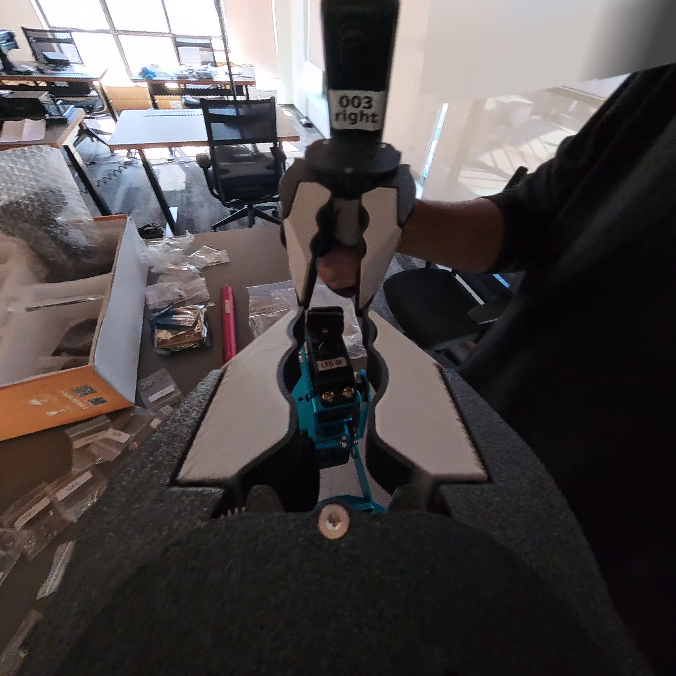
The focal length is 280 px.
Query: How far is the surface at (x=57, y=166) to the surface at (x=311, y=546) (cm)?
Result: It's about 62.8 cm.
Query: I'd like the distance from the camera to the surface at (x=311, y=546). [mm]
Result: Approximately 48 mm.
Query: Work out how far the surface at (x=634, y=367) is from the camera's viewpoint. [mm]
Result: 184 mm or so.
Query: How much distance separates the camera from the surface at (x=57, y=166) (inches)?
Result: Looks like 16.6 in.
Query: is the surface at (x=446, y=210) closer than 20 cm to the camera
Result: Nope.
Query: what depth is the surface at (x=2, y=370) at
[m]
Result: Roughly 0.308 m from the viewpoint.
